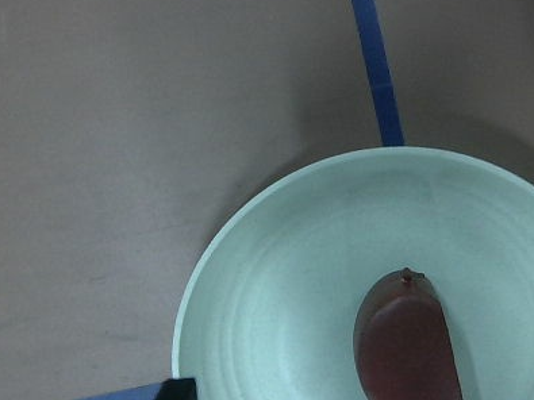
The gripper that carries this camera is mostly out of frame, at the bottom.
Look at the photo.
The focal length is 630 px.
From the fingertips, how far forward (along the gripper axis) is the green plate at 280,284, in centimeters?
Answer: 13.1 cm.
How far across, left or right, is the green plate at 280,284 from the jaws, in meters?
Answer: 0.039 m left or so.
